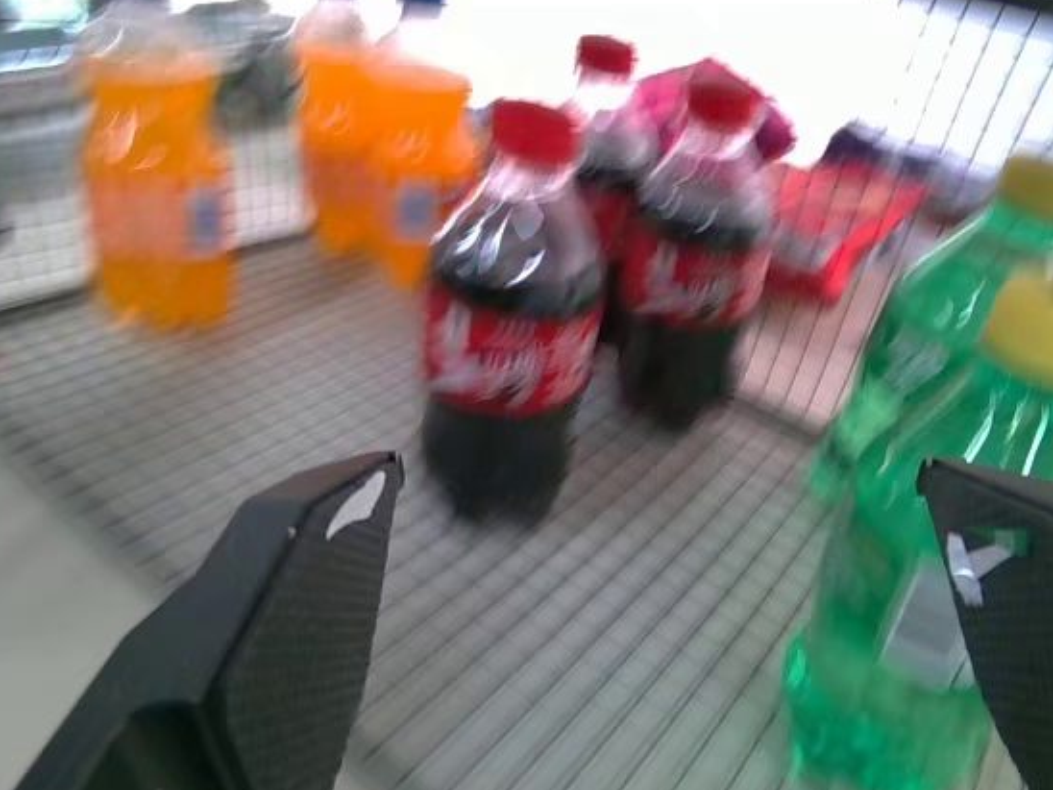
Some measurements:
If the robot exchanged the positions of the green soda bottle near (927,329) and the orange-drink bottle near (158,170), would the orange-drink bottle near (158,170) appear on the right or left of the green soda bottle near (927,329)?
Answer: right
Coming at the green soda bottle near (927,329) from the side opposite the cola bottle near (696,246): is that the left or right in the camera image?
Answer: right
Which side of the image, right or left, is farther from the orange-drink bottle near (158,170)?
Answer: right
